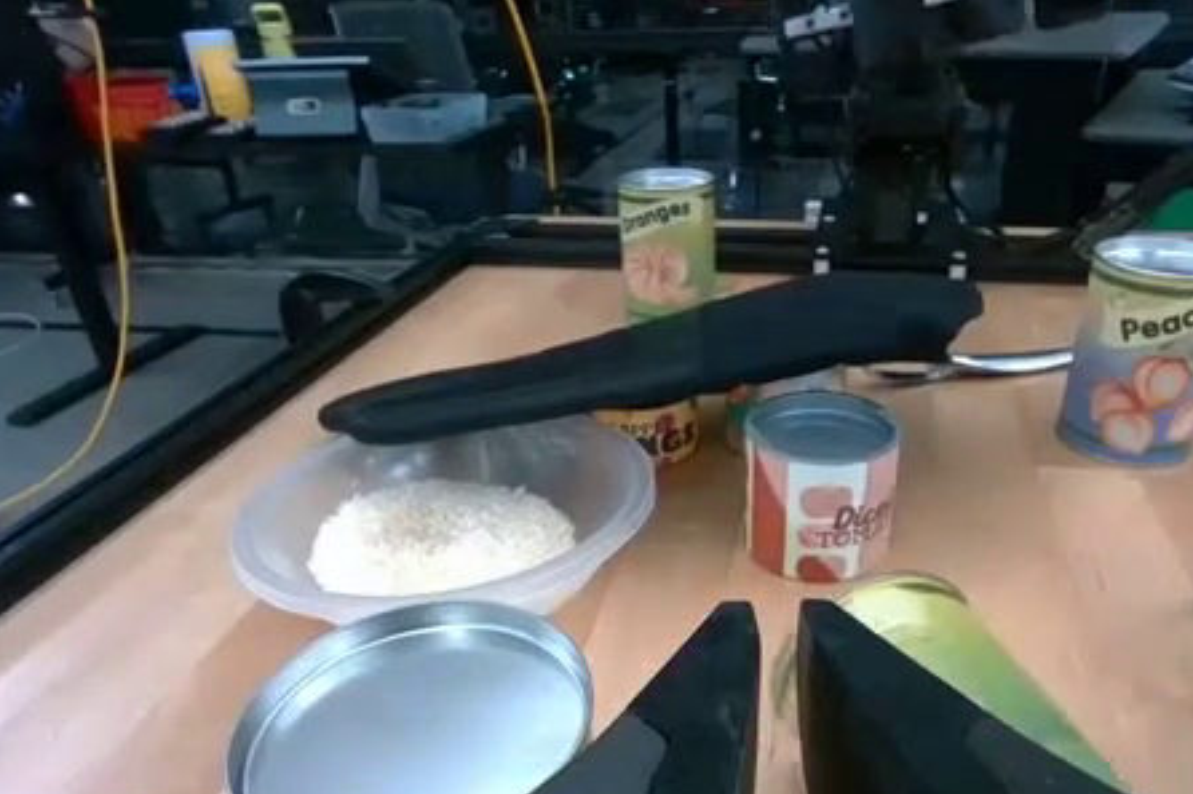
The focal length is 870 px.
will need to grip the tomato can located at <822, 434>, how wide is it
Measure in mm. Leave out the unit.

58

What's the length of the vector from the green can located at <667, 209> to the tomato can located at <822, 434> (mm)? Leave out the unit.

212

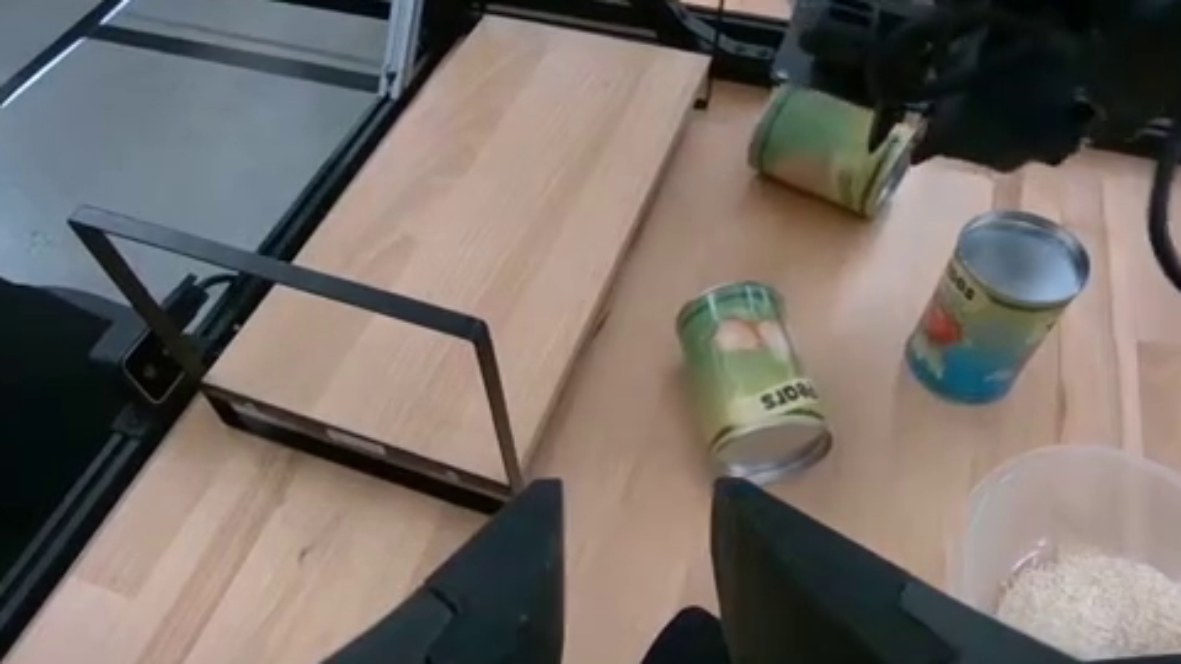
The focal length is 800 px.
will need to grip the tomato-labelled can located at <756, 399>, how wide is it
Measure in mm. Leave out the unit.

58

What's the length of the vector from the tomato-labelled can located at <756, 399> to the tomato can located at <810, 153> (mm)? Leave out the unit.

233

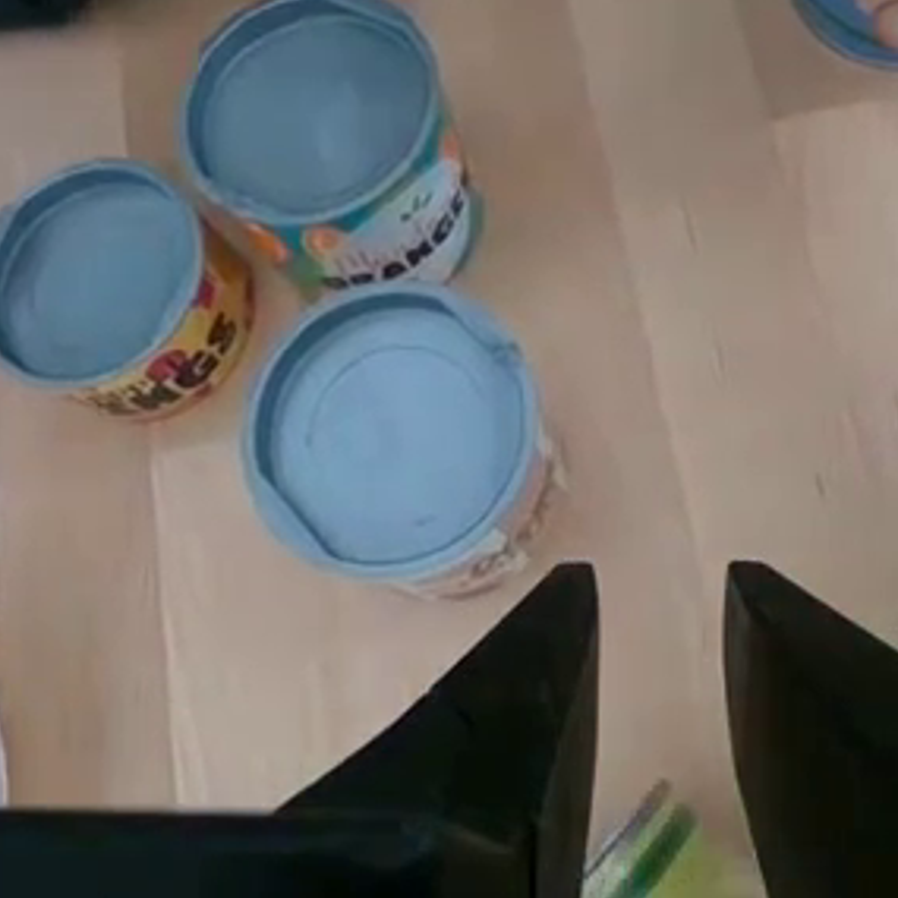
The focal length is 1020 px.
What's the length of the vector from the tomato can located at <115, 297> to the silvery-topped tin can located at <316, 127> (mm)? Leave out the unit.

72

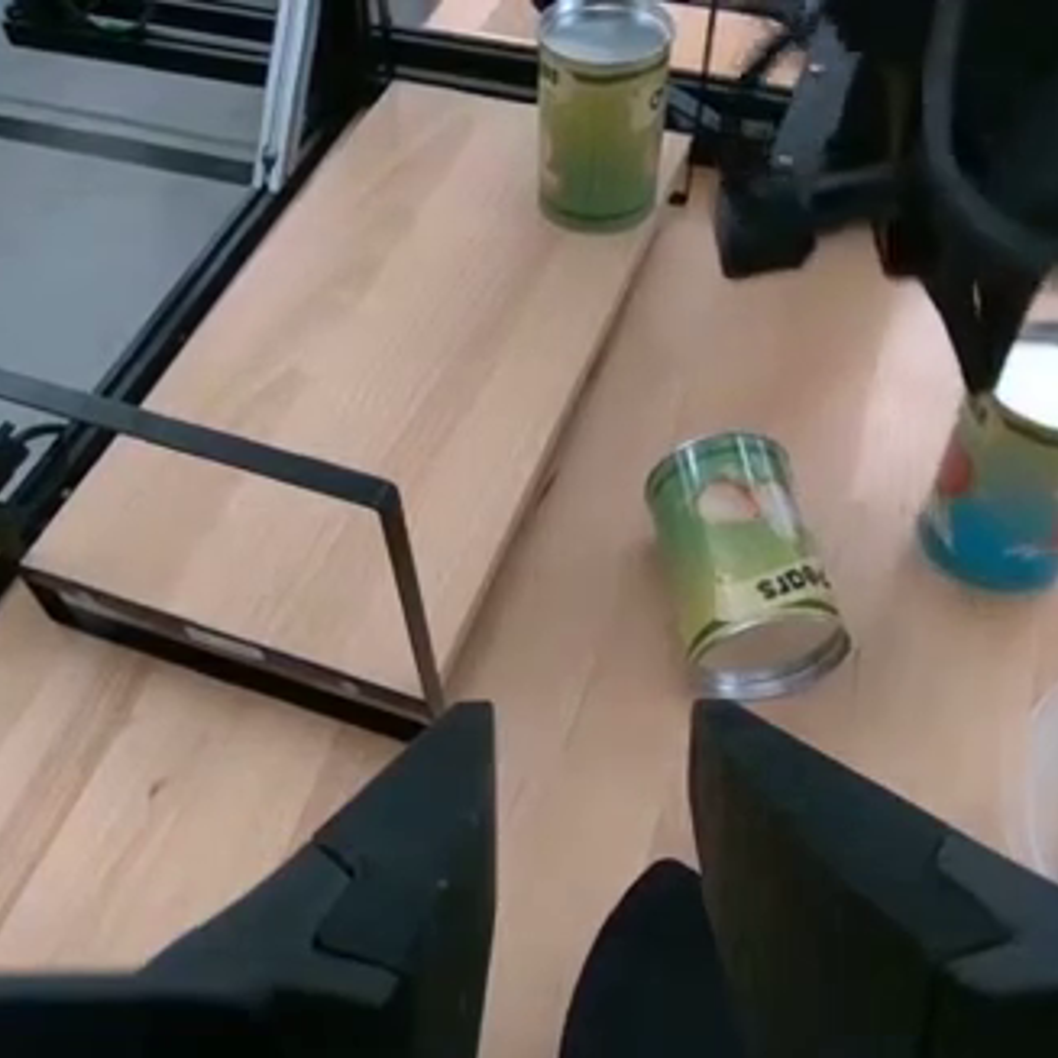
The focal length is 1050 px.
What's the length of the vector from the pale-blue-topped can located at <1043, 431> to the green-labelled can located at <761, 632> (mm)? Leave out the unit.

133

